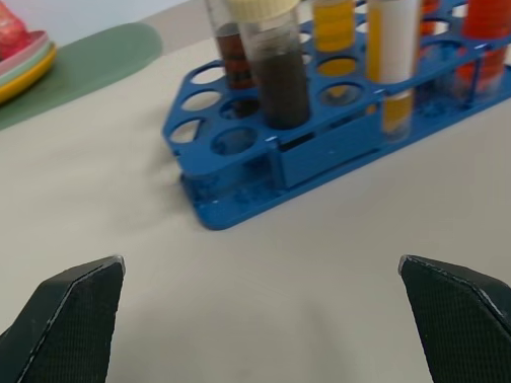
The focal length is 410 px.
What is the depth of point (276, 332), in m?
0.182
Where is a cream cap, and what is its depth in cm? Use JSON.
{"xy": [250, 6], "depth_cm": 17.6}
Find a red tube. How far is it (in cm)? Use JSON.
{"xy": [492, 15], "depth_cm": 22.8}
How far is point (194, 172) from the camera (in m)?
0.222
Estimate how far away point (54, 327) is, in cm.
6.5
